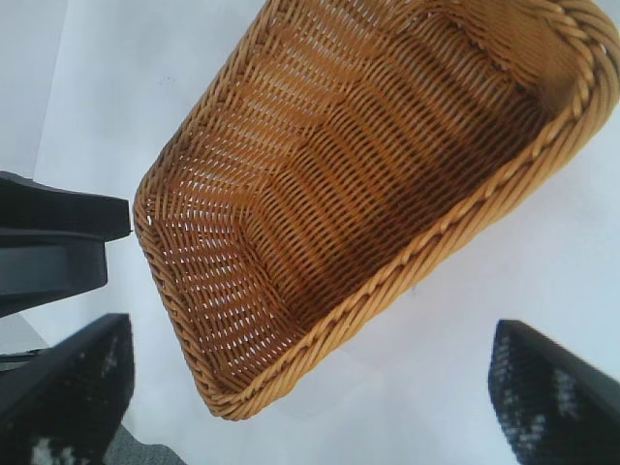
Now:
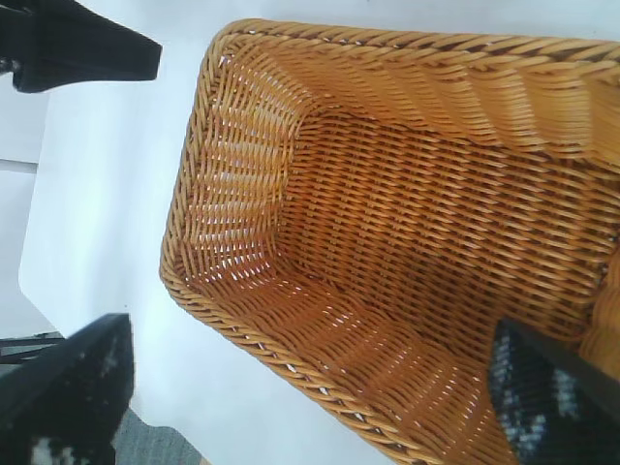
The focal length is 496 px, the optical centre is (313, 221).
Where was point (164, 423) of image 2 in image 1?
[157, 441]
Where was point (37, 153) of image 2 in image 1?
[31, 170]
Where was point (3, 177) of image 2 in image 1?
out of view
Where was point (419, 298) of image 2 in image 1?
hidden
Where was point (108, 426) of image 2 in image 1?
on the gripper
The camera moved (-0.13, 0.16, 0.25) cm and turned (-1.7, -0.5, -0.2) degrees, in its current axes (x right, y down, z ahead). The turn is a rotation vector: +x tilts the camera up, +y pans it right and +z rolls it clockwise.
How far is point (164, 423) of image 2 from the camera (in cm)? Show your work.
Same point in image 1: (157, 441)
Lens distortion: small
Corrected for the turn = (157, 441) rotated by (1.7, 0.5, 0.2) degrees = (163, 423)
Disparity in x = 163 - 164 = -1 px, too small to triangulate
Depth by eye ≈ 45.2 cm
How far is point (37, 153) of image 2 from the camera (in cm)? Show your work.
Same point in image 1: (31, 170)
Lens distortion: small
Corrected for the turn = (31, 170) rotated by (1.7, 0.5, 0.2) degrees = (36, 154)
Disparity in x = 36 - 37 = -1 px, too small to triangulate
Depth by eye ≈ 65.1 cm
